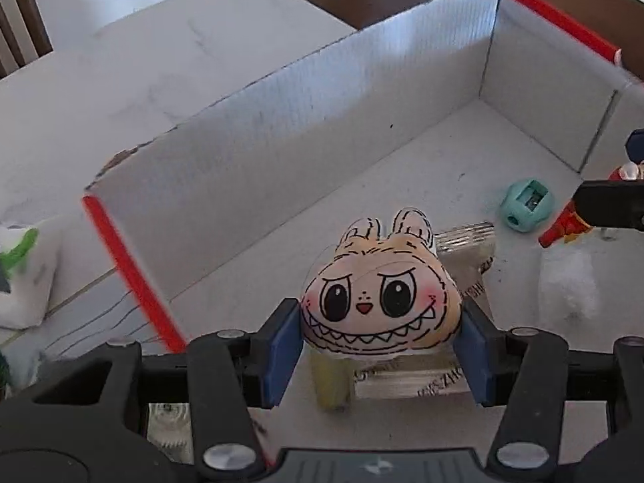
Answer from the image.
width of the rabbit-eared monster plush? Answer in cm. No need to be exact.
Maybe 4 cm.
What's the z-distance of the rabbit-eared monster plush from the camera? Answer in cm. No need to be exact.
14 cm or so.
